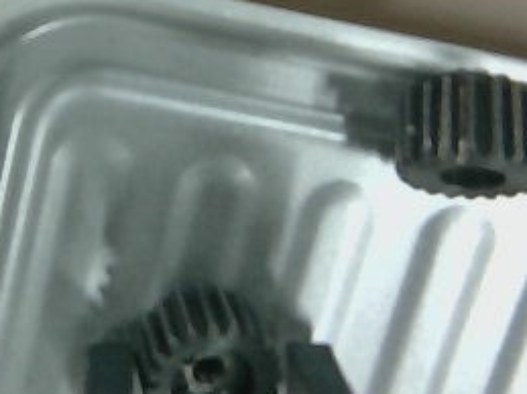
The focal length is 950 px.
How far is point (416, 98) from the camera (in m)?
0.136
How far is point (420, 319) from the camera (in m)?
0.157
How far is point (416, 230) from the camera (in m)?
0.153
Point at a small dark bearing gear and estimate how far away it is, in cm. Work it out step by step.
Pixel: (206, 358)
Edge pixels: (145, 393), (260, 332)
Span in pixels = sqrt((260 - 145)^2 + (393 - 332)^2) = 130 px
True span: about 2.0 cm
Distance = focal length * true span / span in pixels = 950 * 2.0 / 130 = 14.6 cm
